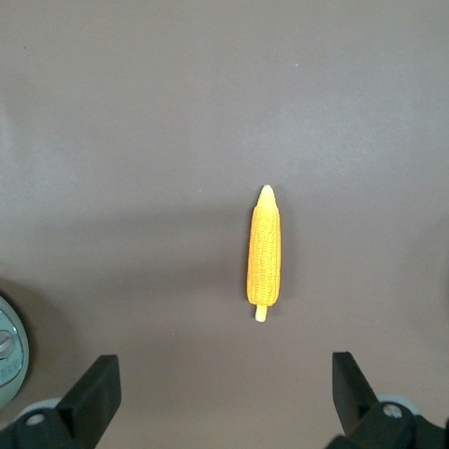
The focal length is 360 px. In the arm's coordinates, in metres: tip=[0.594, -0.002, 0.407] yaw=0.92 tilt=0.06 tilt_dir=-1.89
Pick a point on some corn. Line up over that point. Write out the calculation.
Corn: at (264, 243)
Spot straight below the gripper: (256, 231)
Offset right in the image ≈ 0.011 m
Offset up in the image ≈ -0.017 m
Image right, in the arm's axes = (cos(yaw), sin(yaw)) = (cos(0.92), sin(0.92)) = (0.606, 0.796)
Image up, in the arm's axes = (-sin(yaw), cos(yaw)) = (-0.796, 0.606)
Move = offset right × image right + offset up × image up = 0.011 × (0.606, 0.796) + (-0.017) × (-0.796, 0.606) = (0.020, -0.002) m
Goal = tip + move = (0.594, -0.002) + (0.020, -0.002) = (0.614, -0.004) m
Distance to move = √(0.020² + (-0.002)²) = 0.02010 m
Lined up to begin with (within 0.02 m)? 0.02010 ≥ 0.02, so no
